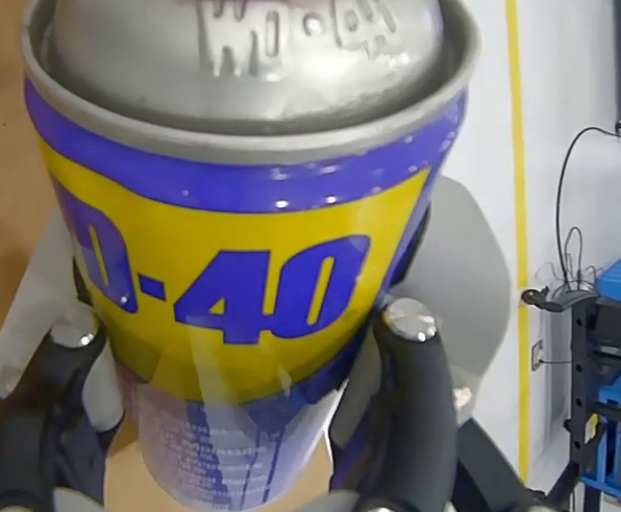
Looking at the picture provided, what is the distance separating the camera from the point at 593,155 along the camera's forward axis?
2.87 m

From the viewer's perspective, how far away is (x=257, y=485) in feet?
0.43

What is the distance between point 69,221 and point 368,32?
5.4 centimetres

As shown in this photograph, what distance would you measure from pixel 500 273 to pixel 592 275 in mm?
3286

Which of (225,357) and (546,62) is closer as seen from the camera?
(225,357)

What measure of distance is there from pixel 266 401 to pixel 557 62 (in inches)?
110.01

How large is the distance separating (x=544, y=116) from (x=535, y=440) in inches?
61.00

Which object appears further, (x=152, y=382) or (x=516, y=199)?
(x=516, y=199)

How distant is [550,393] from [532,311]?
1.668ft

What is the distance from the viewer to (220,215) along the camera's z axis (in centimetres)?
6.2

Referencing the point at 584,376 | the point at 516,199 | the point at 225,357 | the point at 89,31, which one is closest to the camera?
the point at 89,31

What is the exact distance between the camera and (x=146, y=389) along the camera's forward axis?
0.10m

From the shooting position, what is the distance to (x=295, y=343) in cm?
8.8

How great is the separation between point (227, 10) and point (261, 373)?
62mm

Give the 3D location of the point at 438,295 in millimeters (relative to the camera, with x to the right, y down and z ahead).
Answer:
(24, 7, 103)

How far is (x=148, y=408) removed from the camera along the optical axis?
108 millimetres

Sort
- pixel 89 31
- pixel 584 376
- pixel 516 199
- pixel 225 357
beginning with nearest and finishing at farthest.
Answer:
1. pixel 89 31
2. pixel 225 357
3. pixel 516 199
4. pixel 584 376

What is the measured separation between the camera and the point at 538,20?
2273mm

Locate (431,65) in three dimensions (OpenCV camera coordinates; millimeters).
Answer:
(16, -26, 69)

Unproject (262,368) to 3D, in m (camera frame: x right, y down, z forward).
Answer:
(-0.009, 0.020, 0.091)

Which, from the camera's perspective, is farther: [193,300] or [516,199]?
[516,199]

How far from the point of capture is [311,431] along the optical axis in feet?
0.39

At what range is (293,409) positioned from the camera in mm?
106
